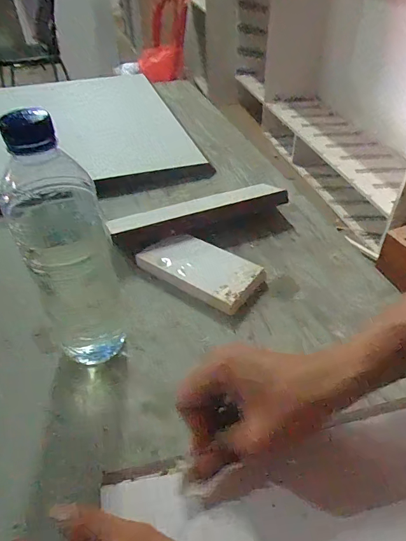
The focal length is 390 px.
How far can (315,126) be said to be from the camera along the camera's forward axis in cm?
217.9

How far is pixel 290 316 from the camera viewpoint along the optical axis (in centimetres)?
41.8

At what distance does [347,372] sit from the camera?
0.263 metres

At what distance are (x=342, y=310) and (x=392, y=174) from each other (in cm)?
161.5

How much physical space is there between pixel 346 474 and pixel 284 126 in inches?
97.66

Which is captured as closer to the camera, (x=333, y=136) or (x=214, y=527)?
(x=214, y=527)

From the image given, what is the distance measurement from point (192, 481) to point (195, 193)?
43.8 centimetres

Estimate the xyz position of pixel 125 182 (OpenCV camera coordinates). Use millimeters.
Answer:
(-119, -135, 604)

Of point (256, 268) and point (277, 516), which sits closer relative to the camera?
point (277, 516)

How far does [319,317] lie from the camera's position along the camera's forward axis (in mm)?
417

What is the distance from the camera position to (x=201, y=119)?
811mm

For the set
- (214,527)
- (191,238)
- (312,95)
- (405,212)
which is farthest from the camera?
(312,95)

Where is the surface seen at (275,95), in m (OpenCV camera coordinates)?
(0.447, -1.086, 2.428)

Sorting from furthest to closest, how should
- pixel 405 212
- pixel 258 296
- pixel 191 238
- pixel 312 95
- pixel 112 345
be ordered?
pixel 312 95 → pixel 405 212 → pixel 191 238 → pixel 258 296 → pixel 112 345

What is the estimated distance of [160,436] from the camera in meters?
0.325

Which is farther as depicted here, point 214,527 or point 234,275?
point 234,275

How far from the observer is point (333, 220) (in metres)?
1.878

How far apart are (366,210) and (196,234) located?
5.279 ft

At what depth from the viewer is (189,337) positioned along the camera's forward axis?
1.315 ft

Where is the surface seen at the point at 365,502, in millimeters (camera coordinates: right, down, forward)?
(111, 159, 268)

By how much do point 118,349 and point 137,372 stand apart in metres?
0.034

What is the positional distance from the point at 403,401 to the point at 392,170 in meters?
1.739

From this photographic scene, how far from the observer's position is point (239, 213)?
0.508m
